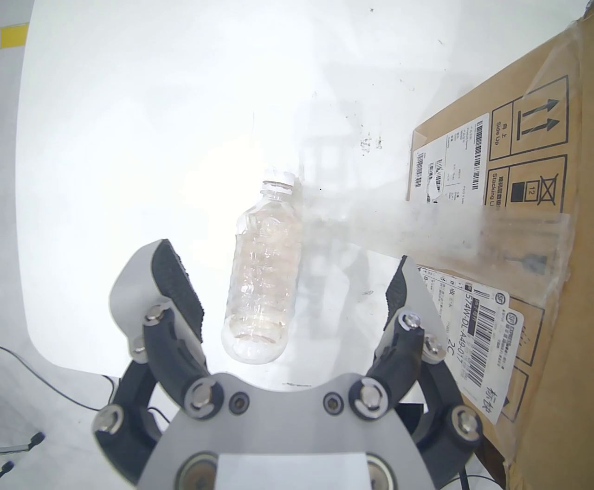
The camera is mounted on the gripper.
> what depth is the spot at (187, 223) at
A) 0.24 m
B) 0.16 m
A
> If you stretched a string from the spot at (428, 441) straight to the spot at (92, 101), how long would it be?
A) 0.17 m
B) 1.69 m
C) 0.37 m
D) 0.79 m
C
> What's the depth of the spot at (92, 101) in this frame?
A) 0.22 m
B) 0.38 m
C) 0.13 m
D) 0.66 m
A
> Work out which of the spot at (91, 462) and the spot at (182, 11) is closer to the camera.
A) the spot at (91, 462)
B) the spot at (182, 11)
B
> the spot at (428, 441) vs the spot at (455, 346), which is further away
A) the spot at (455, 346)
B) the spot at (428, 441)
A
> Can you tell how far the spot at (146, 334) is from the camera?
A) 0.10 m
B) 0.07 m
B
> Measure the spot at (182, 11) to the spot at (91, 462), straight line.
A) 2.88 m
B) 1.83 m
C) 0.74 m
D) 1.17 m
B
